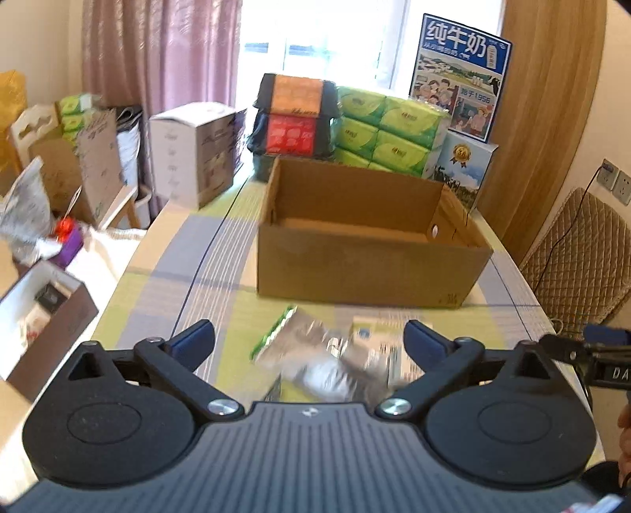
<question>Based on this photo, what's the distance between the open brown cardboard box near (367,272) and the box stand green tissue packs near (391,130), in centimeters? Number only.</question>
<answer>37.6</answer>
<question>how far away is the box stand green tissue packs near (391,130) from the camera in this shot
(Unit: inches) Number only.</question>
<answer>23.5</answer>
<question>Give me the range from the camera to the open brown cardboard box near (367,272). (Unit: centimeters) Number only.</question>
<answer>38.9</answer>
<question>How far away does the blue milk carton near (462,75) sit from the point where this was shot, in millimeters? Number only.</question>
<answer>534</answer>
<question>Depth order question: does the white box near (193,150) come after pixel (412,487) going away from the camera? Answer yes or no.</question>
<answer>yes</answer>
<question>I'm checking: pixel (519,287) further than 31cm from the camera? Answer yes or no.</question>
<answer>yes</answer>
